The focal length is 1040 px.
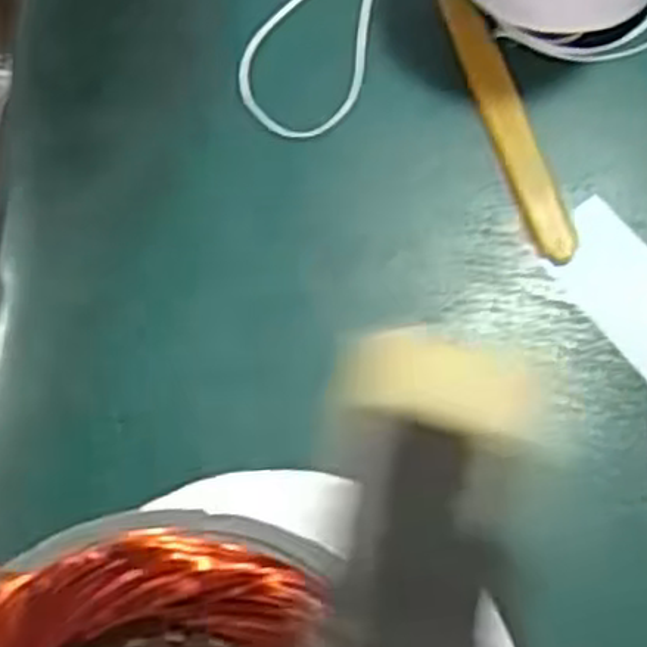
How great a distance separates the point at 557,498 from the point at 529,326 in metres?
0.080

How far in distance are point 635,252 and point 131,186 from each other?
24.1 cm

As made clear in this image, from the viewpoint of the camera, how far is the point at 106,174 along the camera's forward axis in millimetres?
504

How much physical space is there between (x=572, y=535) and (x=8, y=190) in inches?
12.16

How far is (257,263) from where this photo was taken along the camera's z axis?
48.7 cm

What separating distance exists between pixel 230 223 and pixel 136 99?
81mm

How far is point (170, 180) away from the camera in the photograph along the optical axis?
1.643ft

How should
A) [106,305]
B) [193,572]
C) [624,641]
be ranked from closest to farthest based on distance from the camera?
1. [193,572]
2. [624,641]
3. [106,305]

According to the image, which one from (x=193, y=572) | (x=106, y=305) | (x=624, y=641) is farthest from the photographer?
(x=106, y=305)

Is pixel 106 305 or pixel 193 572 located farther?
pixel 106 305

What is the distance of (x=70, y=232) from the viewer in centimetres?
49.5

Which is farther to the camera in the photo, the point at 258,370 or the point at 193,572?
the point at 258,370

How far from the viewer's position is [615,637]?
1.419 feet

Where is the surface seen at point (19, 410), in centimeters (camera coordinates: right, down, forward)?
(-13.7, 3.9, 47.0)

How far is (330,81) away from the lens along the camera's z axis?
1.668ft

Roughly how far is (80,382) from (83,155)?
11.4 cm

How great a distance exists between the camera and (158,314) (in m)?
0.479

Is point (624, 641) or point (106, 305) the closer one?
point (624, 641)

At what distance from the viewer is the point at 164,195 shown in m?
0.498

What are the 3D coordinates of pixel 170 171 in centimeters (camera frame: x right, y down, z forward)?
(-7.4, -7.4, 50.3)

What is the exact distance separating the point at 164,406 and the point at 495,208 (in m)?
0.179

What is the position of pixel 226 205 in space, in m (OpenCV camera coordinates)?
(-0.047, -0.057, 0.496)

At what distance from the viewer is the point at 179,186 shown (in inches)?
19.68
